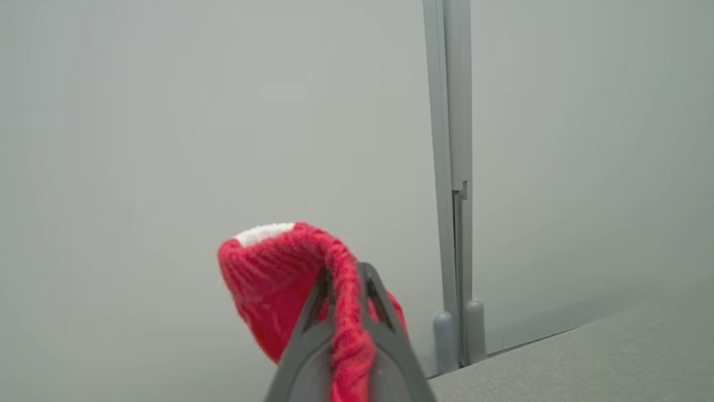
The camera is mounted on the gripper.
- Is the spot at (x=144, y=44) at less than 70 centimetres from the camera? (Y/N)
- Y
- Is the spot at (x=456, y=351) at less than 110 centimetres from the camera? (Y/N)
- Y
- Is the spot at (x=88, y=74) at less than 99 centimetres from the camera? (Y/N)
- Y
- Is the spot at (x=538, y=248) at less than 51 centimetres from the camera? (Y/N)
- N
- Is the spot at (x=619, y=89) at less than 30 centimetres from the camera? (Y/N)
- N
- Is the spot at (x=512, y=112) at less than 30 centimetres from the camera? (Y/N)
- N
